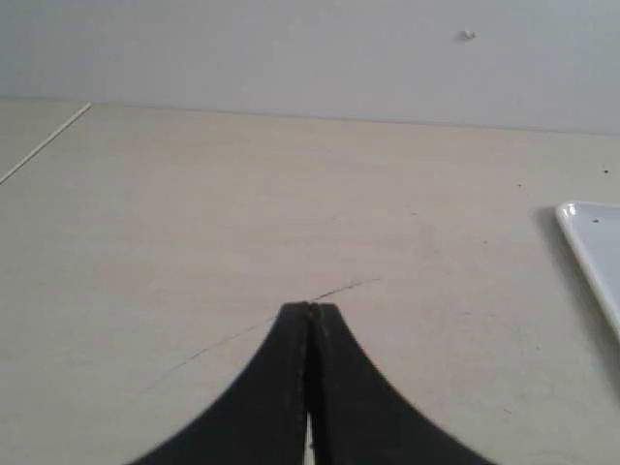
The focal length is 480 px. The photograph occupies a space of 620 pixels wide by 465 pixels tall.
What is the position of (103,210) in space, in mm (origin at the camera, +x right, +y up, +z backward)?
(-208, 0, -487)

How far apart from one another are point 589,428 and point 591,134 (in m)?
0.50

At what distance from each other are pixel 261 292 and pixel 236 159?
23.7 centimetres

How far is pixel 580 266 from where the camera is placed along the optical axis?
424mm

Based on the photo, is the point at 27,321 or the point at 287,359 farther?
the point at 27,321

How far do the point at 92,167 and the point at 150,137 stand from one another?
0.10 meters

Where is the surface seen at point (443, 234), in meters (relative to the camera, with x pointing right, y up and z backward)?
(0.132, -0.023, -0.467)

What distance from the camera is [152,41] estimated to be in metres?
0.65

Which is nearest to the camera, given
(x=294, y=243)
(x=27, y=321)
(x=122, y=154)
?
(x=27, y=321)

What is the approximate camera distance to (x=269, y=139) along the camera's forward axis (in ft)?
2.08

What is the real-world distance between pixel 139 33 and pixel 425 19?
1.241ft

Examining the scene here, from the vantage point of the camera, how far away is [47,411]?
300mm

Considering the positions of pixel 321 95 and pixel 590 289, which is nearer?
pixel 590 289

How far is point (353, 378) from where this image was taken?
0.268 feet

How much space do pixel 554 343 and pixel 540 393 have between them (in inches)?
2.03

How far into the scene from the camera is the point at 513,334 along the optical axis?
1.188 ft

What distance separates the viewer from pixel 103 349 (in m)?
0.34

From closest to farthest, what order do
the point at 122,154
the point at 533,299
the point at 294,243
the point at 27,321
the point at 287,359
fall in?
the point at 287,359 < the point at 27,321 < the point at 533,299 < the point at 294,243 < the point at 122,154

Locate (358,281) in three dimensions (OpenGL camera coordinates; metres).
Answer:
(0.043, -0.060, -0.407)

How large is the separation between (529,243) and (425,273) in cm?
11.8

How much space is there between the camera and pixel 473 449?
287 millimetres

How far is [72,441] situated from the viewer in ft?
0.93

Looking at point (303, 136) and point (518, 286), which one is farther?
point (303, 136)
